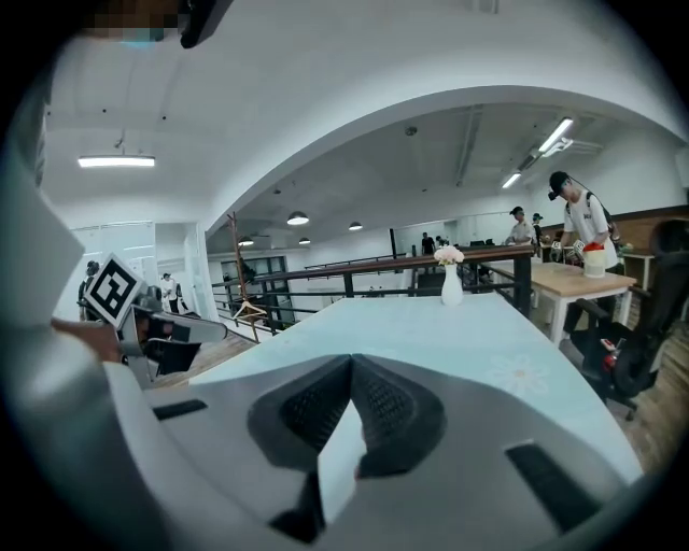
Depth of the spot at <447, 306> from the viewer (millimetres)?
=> 714 mm from the camera.
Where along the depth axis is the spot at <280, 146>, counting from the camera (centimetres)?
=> Roughly 140.9 cm.
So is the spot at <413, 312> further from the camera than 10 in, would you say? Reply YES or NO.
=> YES
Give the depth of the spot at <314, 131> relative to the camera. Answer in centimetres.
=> The depth is 117.9 cm.
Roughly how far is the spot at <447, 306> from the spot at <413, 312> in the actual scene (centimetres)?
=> The distance is about 17.5 cm.
